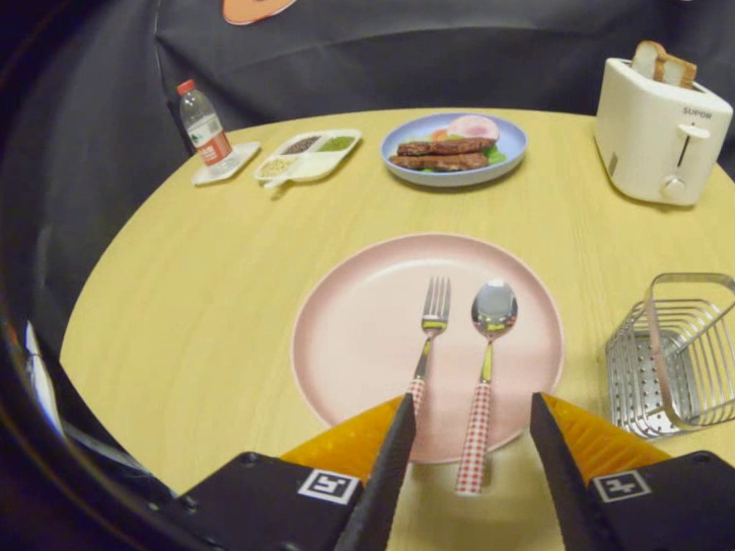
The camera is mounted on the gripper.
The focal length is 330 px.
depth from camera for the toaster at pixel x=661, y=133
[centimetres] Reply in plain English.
Depth: 19.4 cm.
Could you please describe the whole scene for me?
A light wooden-looking table is set with a pink plate holding a fork and a spoon with red and white checked handles. Around it are a toaster with bread in it, a blue dish of food, a divided white tray, a bottle on a small white dish and an open basket with a handle. Two gripper fingers with orange pads reach in from the bottom, and a dark cloth hangs behind the table.
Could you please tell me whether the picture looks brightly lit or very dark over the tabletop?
Brightly lit
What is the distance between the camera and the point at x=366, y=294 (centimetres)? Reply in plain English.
Looks like 28.7 cm.
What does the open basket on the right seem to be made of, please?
It seems to be made of shiny metal.
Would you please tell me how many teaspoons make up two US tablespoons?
Six teaspoons
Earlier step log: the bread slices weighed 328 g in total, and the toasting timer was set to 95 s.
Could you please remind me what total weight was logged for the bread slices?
The bread slices were logged at 328 g in total.
